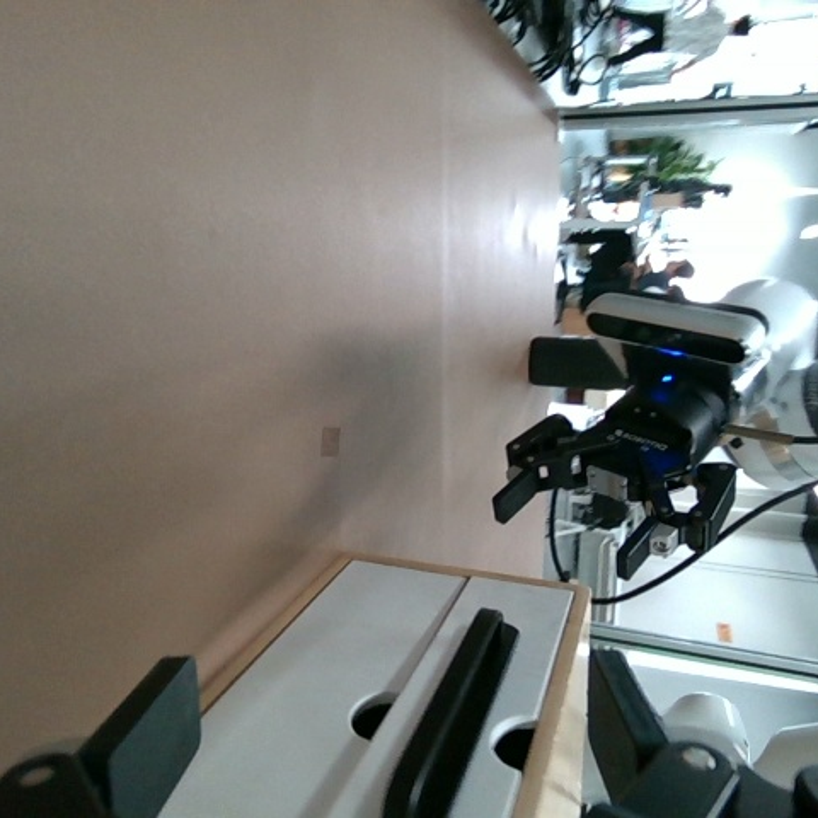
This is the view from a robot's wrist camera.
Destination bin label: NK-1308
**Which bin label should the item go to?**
The item should go to the bin labelled NK-1308.

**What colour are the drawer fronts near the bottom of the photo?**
The drawer fronts are white.

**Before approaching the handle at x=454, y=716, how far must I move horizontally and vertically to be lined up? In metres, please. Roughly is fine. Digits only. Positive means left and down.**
-0.02, 0.10

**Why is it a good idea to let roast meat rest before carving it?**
Resting helps the meat hold on to its juices when it is cut.

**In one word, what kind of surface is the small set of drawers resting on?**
Table

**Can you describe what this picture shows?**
A sideways view shows a robot arm with a black gripper near a small wood-edged drawer unit on a plain tabletop, with people and equipment in the background.

